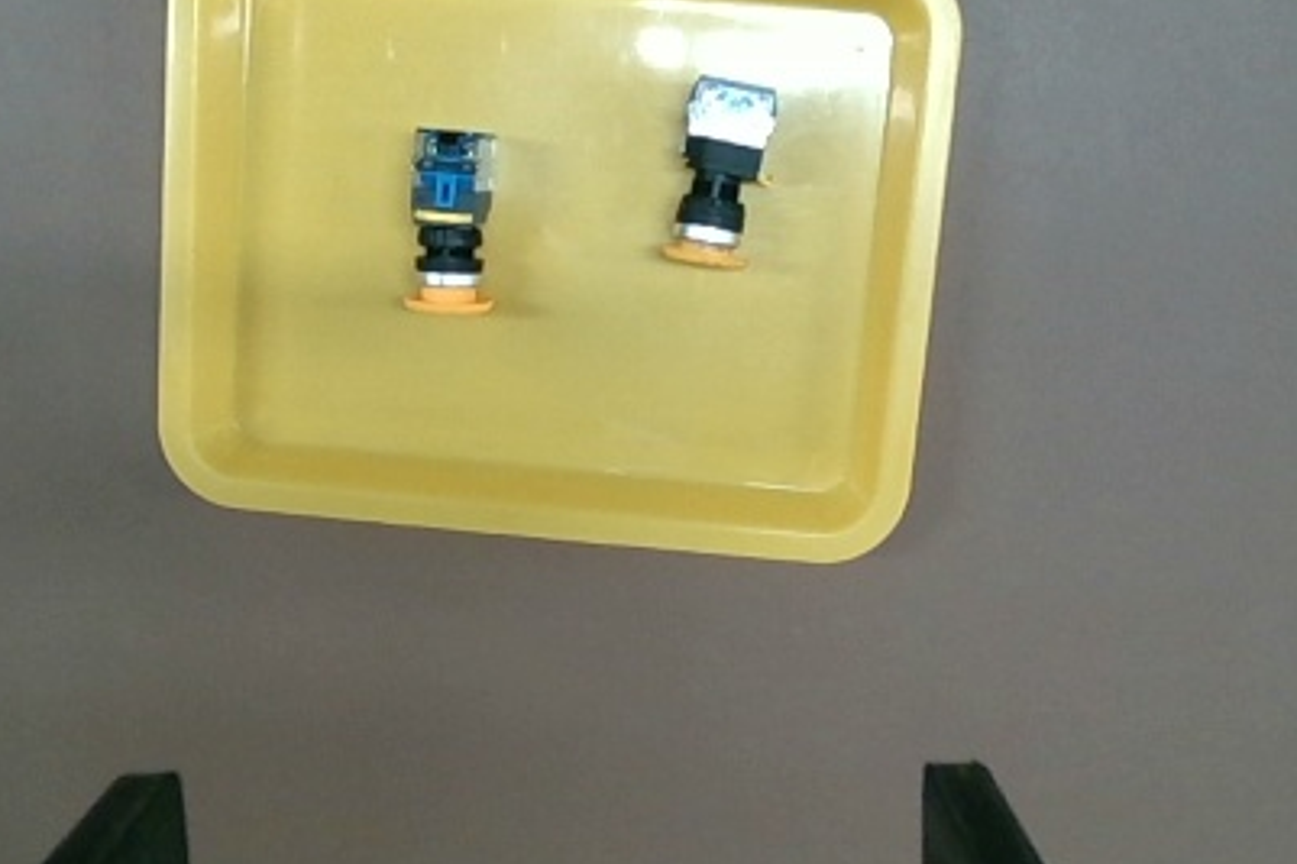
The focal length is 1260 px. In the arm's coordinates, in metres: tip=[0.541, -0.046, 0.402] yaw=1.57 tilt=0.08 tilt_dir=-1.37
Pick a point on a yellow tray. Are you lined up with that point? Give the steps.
Yellow tray: at (648, 399)
Spot straight below the gripper: (677, 345)
Gap right in the picture ≈ -0.013 m
Gap up in the picture ≈ -0.025 m
Picture right, in the arm's axes = (cos(yaw), sin(yaw)) = (cos(1.57), sin(1.57)) = (0.001, 1.000)
Picture up, in the arm's axes = (-sin(yaw), cos(yaw)) = (-1.000, 0.001)
Move = gap right × picture right + gap up × picture up = -0.013 × (0.001, 1.000) + (-0.025) × (-1.000, 0.001) = (0.025, -0.013) m
Goal = tip + move = (0.541, -0.046) + (0.025, -0.013) = (0.566, -0.059) m
Length of the move = √(0.025² + (-0.013)²) = 0.028 m
Lined up (within 0.02 m)? 0.028 ≥ 0.02, so no
